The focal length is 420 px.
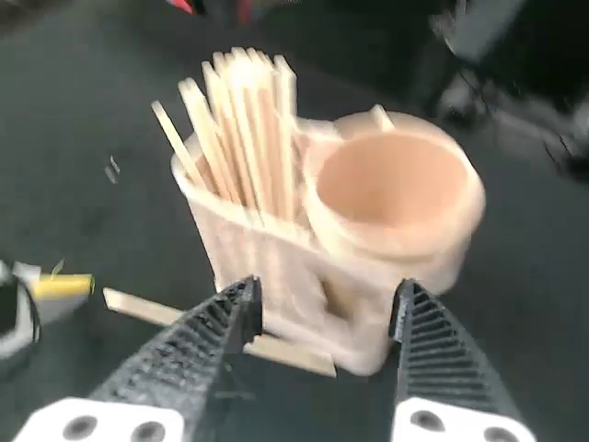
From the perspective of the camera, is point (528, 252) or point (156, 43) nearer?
point (528, 252)

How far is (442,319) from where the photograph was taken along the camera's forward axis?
10.4 cm

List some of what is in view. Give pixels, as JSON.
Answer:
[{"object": "paper cups", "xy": [390, 184]}, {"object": "basket", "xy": [275, 250]}]

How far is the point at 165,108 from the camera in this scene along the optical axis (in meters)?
0.457

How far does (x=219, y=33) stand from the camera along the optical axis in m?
0.530

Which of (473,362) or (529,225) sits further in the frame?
(529,225)

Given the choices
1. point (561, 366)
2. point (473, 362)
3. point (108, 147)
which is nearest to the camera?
point (473, 362)

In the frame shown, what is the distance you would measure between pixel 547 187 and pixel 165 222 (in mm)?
357

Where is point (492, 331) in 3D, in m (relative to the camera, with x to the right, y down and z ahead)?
(0.158, 0.090, 0.325)

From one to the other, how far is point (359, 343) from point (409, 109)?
293 millimetres

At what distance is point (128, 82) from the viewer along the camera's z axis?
0.480 meters

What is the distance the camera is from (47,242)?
0.364 meters

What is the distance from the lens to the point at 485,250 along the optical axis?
1.187 ft

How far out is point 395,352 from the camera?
1.037 ft

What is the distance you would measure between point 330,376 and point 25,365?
22.7 centimetres

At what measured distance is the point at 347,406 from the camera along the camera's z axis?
0.298 metres

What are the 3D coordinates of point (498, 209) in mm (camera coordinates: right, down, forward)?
(191, -5, 384)

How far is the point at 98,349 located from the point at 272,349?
13.2 cm
